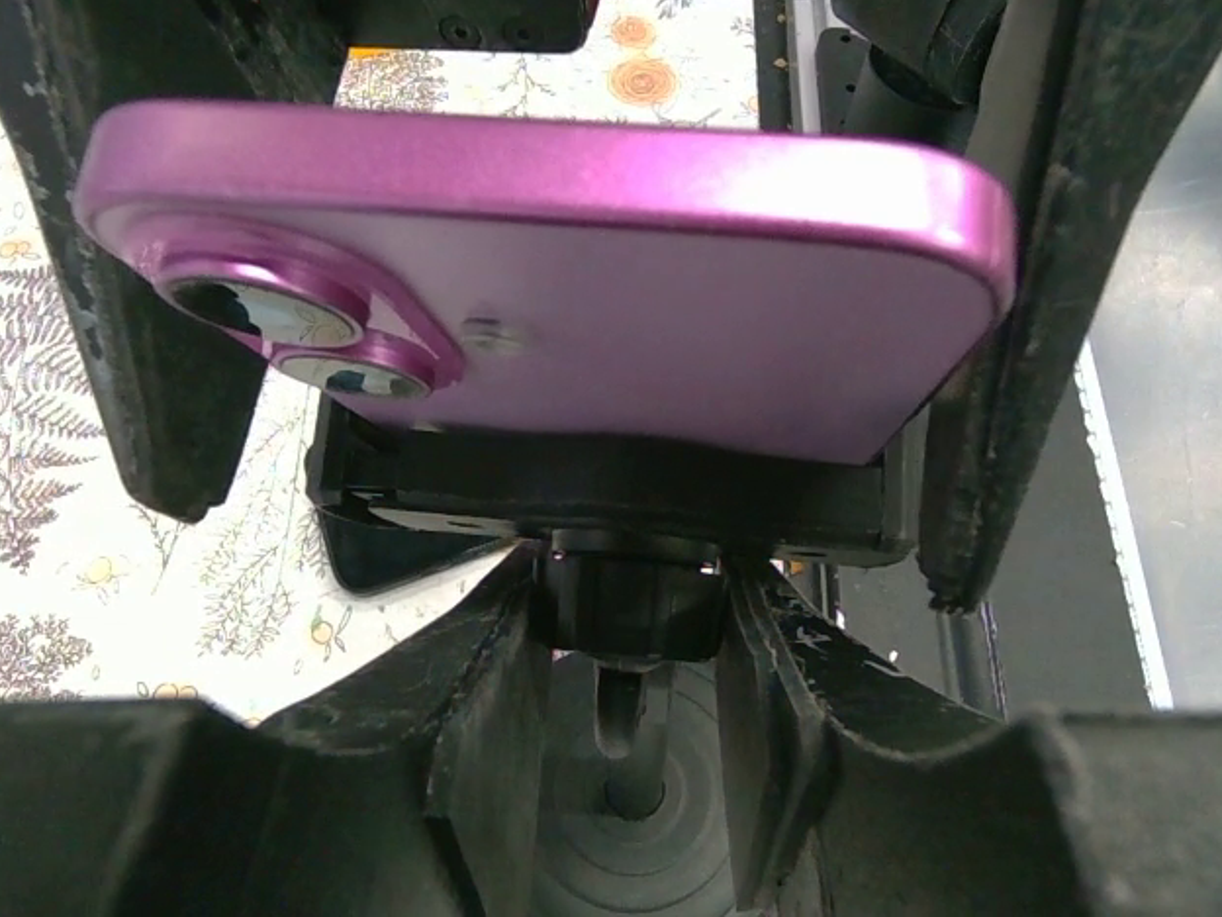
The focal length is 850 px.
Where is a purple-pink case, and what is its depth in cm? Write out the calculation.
Position in the image: (717, 289)
Edge pixels: (95, 238), (1001, 314)
Size in pixels = sqrt((1001 - 95)**2 + (314 - 238)**2) = 909 px
True size ~ 6.5 cm
Depth = focal length * true size / size in pixels = 850 * 6.5 / 909 = 6.1 cm
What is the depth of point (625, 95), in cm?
45.7
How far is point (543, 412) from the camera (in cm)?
9.6
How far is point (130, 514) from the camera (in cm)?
33.7
